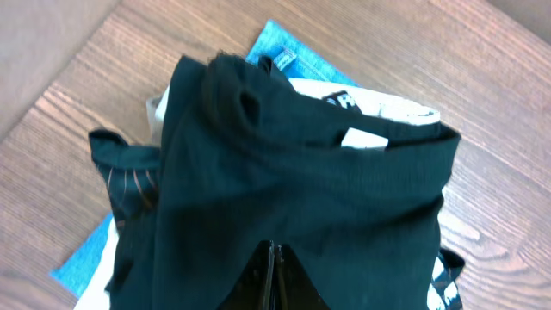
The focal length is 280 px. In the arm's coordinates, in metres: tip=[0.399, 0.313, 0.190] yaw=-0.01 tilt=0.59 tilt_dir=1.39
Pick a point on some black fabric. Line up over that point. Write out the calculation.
Black fabric: at (263, 181)
Spot straight below the gripper: (253, 211)
Gap right in the picture: about 0.004 m
Gap up in the picture: about 0.029 m
Picture right, in the arm's axes = (cos(yaw), sin(yaw)) = (cos(-0.01), sin(-0.01)) = (1.000, -0.010)
Picture up, in the arm's axes = (-sin(yaw), cos(yaw)) = (0.010, 1.000)
Move = gap right * picture right + gap up * picture up = 0.004 * (1.000, -0.010) + 0.029 * (0.010, 1.000) = (0.004, 0.029) m
New position = tip + move = (0.399, 0.313) + (0.004, 0.029) = (0.403, 0.342) m
Length of the move = sqrt(0.004^2 + 0.029^2) = 0.029 m
Already lined up (within 0.02 m)? 0.029 >= 0.02, so no
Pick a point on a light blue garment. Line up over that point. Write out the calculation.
Light blue garment: at (299, 63)
Spot straight below the gripper: (253, 211)
Gap right in the picture: about 0.041 m
Gap up in the picture: about 0.145 m
Picture right, in the arm's axes = (cos(yaw), sin(yaw)) = (cos(-0.01), sin(-0.01)) = (1.000, -0.010)
Picture up, in the arm's axes = (-sin(yaw), cos(yaw)) = (0.010, 1.000)
Move = gap right * picture right + gap up * picture up = 0.041 * (1.000, -0.010) + 0.145 * (0.010, 1.000) = (0.042, 0.145) m
New position = tip + move = (0.399, 0.313) + (0.042, 0.145) = (0.441, 0.458) m
Length of the move = sqrt(0.042^2 + 0.145^2) = 0.151 m
Already lined up (within 0.02 m)? 0.151 >= 0.02, so no
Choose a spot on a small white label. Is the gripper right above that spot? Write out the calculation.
Small white label: at (358, 139)
Spot straight below the gripper: (253, 211)
Gap right in the picture: about 0.077 m
Gap up in the picture: about 0.063 m
Picture right, in the arm's axes = (cos(yaw), sin(yaw)) = (cos(-0.01), sin(-0.01)) = (1.000, -0.010)
Picture up, in the arm's axes = (-sin(yaw), cos(yaw)) = (0.010, 1.000)
Move = gap right * picture right + gap up * picture up = 0.077 * (1.000, -0.010) + 0.063 * (0.010, 1.000) = (0.078, 0.062) m
New position = tip + move = (0.399, 0.313) + (0.078, 0.062) = (0.477, 0.375) m
Length of the move = sqrt(0.078^2 + 0.062^2) = 0.100 m
Lined up (within 0.02 m)? 0.100 >= 0.02, so no
